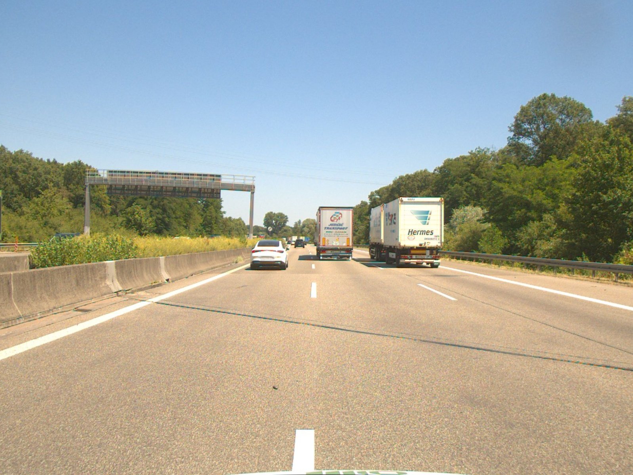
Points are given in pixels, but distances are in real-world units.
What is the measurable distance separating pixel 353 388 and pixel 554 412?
194 centimetres

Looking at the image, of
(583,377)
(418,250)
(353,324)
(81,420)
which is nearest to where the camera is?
(81,420)

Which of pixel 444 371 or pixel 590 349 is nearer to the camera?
pixel 444 371

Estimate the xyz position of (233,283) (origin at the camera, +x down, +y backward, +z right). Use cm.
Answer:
(146, -2129, -275)

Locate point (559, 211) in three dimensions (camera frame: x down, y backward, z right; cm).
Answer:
(-172, -4453, 1699)

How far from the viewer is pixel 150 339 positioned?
9497 millimetres

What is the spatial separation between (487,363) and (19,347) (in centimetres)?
618

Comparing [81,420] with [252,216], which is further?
[252,216]

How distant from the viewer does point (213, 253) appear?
3497 cm

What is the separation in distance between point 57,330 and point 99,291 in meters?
5.07

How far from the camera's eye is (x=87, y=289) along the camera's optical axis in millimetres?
14653

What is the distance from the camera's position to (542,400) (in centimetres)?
605

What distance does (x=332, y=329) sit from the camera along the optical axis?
35.2ft

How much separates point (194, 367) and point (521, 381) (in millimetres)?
3681

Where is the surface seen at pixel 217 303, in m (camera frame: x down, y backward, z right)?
(1.46, -14.92, -2.31)

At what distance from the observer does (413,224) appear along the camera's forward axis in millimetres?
34980

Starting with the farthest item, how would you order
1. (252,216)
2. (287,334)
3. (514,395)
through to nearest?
(252,216) → (287,334) → (514,395)

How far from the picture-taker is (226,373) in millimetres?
7131

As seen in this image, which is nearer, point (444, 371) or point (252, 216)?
point (444, 371)

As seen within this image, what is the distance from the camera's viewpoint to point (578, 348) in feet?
29.8

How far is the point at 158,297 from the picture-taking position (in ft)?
53.0

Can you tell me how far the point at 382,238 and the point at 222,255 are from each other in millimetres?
11844

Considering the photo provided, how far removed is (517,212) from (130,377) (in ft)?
144
